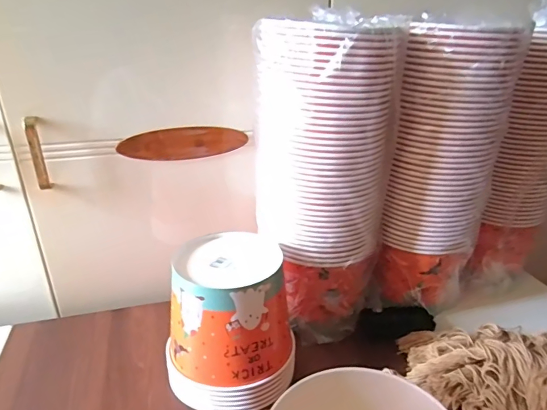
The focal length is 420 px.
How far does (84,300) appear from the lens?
696mm

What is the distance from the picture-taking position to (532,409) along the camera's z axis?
1.475 ft

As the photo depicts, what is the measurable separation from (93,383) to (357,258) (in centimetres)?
39.1

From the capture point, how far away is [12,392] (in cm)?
54.6

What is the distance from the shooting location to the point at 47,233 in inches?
25.84

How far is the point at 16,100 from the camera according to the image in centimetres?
58.6

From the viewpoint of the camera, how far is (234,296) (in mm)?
458

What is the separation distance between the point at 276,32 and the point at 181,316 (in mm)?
343

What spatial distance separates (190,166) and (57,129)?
0.207 metres

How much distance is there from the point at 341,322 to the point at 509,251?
331 mm

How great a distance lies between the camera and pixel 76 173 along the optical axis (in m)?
0.633

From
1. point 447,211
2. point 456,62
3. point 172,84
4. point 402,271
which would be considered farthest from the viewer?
point 172,84

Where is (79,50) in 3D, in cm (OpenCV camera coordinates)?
(-27.6, -22.0, 62.8)

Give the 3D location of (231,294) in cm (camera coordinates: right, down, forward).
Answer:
(-4.5, 9.8, 45.8)

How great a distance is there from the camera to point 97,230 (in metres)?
0.673

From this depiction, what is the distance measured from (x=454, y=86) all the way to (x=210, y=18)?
0.391m

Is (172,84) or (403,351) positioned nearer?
(403,351)

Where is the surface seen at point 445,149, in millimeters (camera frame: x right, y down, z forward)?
(222, -71, 540)

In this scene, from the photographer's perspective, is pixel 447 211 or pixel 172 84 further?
pixel 172 84

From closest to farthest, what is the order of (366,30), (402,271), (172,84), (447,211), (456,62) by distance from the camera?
(366,30), (456,62), (447,211), (402,271), (172,84)

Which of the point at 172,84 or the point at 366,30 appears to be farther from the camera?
the point at 172,84

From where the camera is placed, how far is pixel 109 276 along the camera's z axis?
69.7 cm

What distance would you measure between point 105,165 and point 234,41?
282 millimetres
